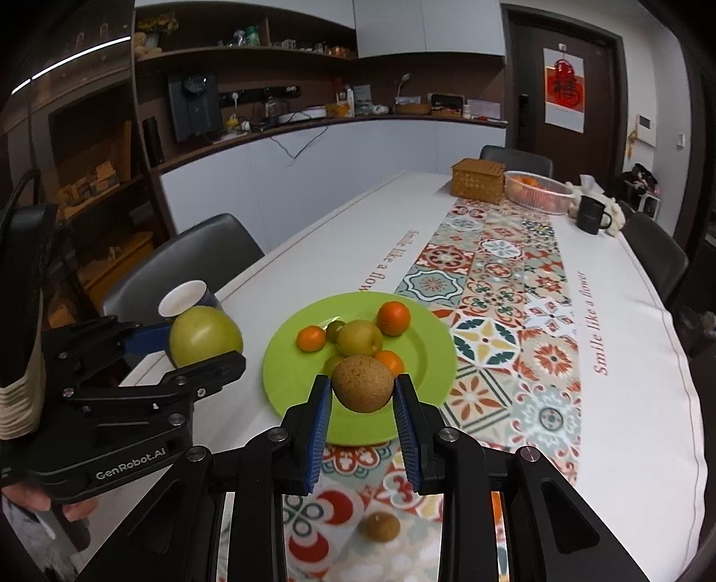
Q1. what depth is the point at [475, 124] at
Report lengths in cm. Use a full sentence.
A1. The range from the camera to the point at [475, 124] is 138.0 cm.

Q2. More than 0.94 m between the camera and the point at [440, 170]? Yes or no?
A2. Yes.

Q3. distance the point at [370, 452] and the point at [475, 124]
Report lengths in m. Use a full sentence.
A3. The point at [475, 124] lies at a distance from the point at [370, 452] of about 1.888 m.

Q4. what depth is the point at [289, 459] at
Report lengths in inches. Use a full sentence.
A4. Along the camera's viewing axis, the point at [289, 459] is 2.6 in out.

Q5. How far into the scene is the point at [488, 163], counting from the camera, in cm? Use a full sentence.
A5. The depth of the point at [488, 163] is 79.7 cm.

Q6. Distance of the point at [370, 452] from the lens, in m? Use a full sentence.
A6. Seen from the camera, the point at [370, 452] lies at a depth of 0.234 m.

